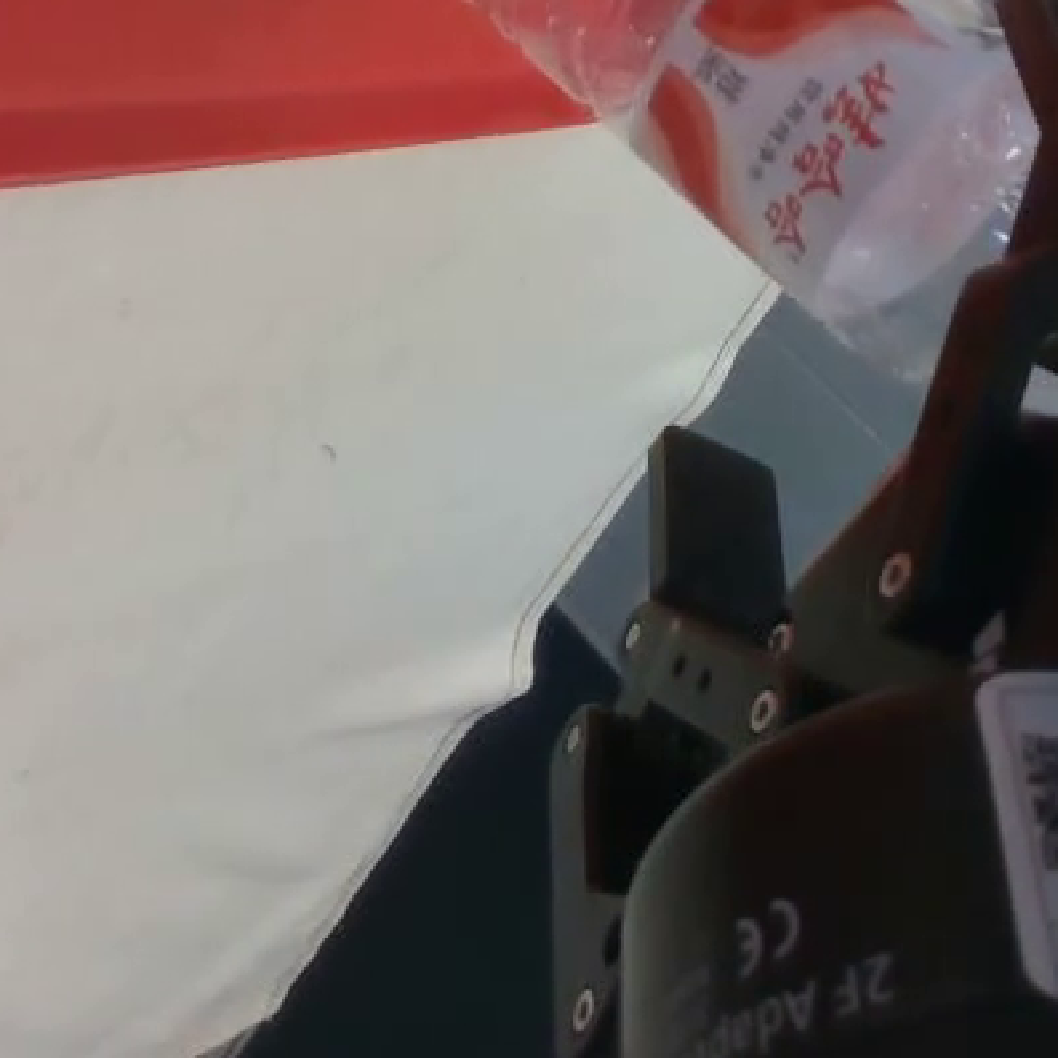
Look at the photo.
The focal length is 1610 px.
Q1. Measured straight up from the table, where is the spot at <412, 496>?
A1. Around 0.0 inches

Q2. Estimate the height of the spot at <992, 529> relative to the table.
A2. Around 8.9 inches

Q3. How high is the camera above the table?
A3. Around 9.6 inches

